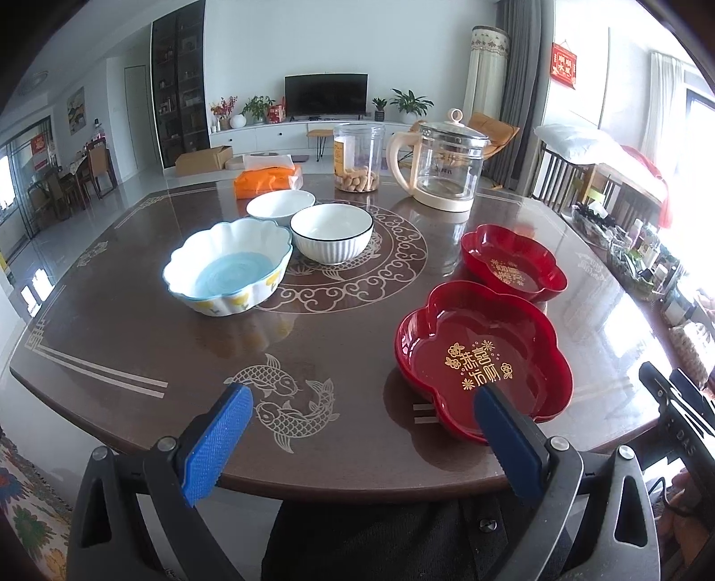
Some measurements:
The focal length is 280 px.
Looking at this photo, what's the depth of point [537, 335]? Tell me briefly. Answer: It's roughly 10.2 in from the lens.
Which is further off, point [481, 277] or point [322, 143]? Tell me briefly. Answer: My answer is point [322, 143].
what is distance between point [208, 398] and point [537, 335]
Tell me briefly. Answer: Straight line: 13.8 in.
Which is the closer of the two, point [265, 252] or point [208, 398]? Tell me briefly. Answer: Closer: point [208, 398]
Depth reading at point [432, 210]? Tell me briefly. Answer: Roughly 21.3 in from the viewpoint.
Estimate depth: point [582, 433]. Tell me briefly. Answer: Point [582, 433] sits about 8.1 in away.
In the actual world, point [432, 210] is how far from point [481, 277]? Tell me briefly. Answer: Approximately 9.7 in.
